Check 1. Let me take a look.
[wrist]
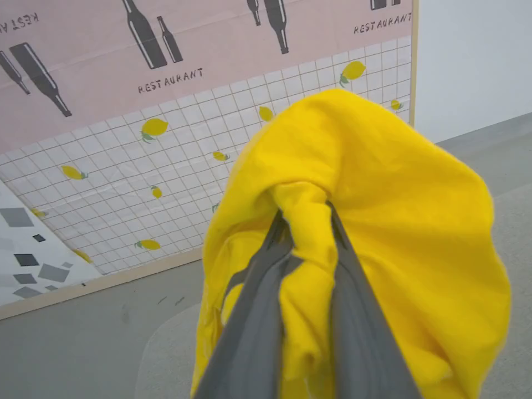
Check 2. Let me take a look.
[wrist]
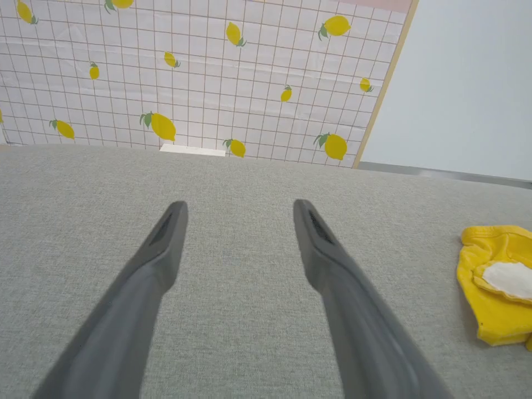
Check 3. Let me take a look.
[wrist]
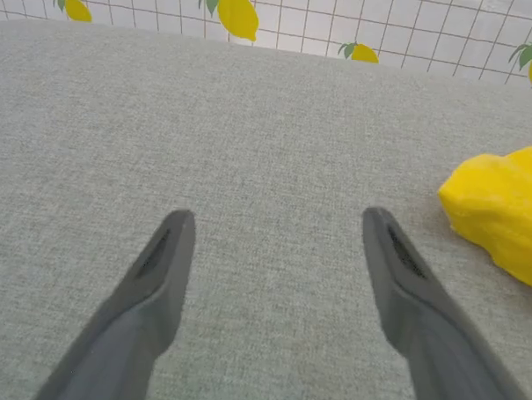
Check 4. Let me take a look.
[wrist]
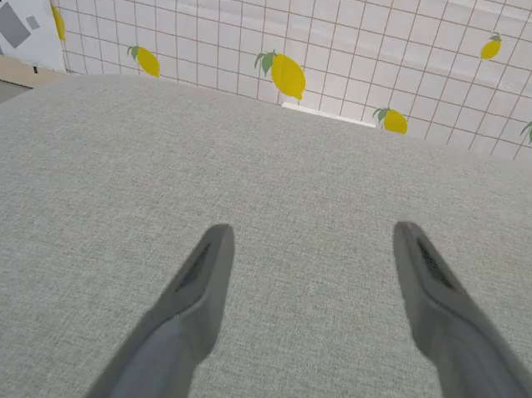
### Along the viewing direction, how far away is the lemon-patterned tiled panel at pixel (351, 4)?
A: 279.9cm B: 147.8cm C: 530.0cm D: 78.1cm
D: 78.1cm

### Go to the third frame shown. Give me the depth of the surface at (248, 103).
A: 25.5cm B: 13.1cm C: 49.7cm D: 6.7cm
A: 25.5cm

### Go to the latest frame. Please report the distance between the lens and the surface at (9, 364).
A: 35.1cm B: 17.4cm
B: 17.4cm

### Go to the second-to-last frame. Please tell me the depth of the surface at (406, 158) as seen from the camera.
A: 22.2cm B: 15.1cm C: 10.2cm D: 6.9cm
A: 22.2cm

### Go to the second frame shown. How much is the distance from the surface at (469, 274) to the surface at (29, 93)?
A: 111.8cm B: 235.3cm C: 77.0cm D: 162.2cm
A: 111.8cm

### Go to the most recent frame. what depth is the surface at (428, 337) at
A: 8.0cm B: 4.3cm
A: 8.0cm

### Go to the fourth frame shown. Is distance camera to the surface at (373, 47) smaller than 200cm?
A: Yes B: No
A: Yes

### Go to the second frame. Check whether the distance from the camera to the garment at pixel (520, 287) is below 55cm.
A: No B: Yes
B: Yes

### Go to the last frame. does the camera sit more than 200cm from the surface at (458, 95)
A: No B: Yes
A: No

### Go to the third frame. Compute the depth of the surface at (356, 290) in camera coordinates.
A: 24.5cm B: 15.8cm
B: 15.8cm

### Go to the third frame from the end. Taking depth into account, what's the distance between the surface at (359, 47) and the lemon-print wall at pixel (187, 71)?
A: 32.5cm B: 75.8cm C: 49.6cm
C: 49.6cm

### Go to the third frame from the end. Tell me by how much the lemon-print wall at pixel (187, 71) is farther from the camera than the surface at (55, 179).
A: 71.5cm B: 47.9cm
B: 47.9cm

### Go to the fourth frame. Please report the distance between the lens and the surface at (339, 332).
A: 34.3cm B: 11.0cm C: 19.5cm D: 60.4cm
C: 19.5cm

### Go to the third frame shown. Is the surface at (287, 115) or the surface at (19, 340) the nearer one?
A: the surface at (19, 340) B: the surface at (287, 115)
A: the surface at (19, 340)

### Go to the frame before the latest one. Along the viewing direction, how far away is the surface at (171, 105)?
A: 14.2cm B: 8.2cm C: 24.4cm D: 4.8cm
C: 24.4cm

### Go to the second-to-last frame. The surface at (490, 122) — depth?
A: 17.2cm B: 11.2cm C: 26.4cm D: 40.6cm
C: 26.4cm

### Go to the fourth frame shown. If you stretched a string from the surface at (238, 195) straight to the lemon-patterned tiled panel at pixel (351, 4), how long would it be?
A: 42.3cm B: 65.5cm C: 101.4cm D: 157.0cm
B: 65.5cm

